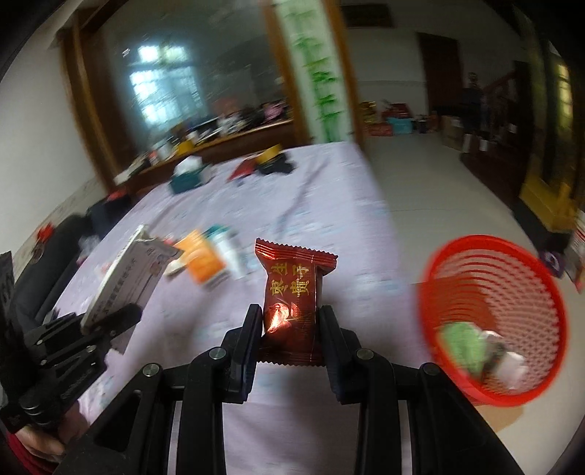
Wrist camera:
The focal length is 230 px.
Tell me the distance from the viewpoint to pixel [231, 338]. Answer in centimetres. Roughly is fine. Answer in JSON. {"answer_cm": 9}
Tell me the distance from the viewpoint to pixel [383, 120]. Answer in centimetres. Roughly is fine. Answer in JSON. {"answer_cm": 329}
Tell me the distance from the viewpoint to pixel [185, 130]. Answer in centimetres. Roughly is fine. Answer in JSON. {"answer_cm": 101}
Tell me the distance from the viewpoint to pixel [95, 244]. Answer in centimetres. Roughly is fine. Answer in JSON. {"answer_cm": 102}
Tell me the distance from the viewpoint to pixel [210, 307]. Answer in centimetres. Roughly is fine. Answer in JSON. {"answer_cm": 27}
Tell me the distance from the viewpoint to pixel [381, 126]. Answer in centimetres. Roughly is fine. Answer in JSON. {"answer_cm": 317}
